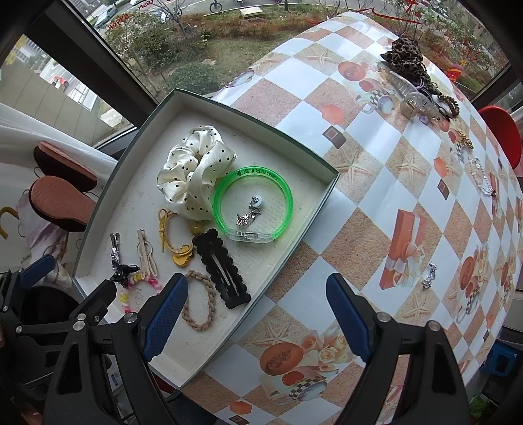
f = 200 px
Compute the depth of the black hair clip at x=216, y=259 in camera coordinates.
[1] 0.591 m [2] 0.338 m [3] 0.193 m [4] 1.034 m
3
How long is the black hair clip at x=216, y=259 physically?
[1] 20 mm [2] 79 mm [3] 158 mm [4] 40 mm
2
